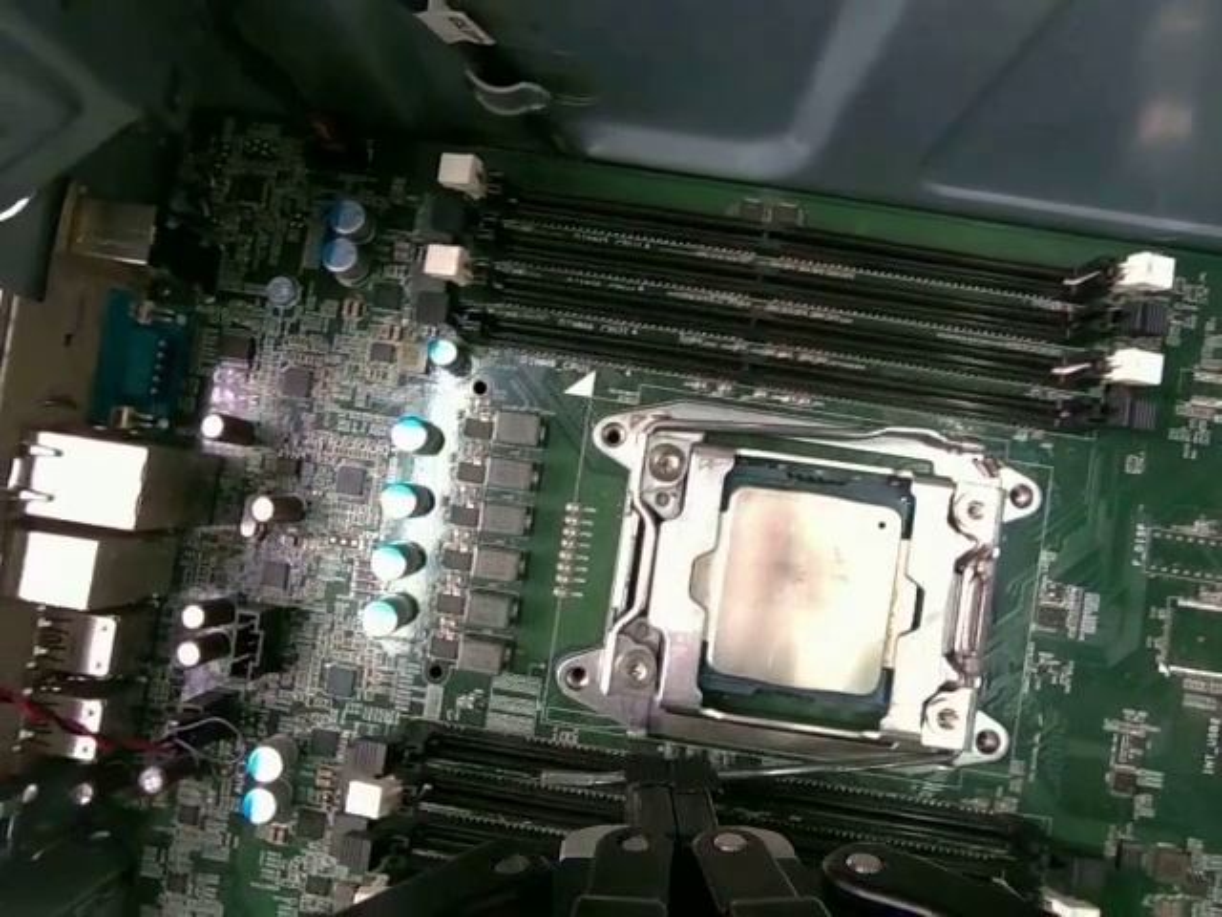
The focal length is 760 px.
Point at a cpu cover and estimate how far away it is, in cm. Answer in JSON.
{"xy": [667, 554], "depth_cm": 16.7}
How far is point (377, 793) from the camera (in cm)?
15.4
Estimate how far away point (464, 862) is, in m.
0.098
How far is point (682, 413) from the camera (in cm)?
17.4
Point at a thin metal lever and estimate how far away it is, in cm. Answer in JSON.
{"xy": [783, 772], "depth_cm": 17.0}
